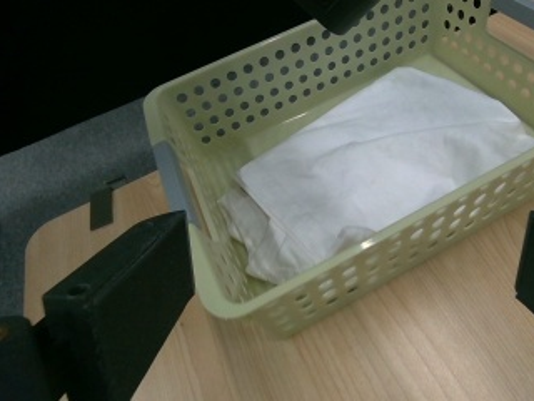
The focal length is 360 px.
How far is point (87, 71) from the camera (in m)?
1.037
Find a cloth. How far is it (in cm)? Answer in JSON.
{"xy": [418, 134], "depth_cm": 28.5}
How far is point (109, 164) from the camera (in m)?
1.300
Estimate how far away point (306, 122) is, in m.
0.350
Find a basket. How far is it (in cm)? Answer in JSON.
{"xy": [221, 112], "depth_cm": 31.9}
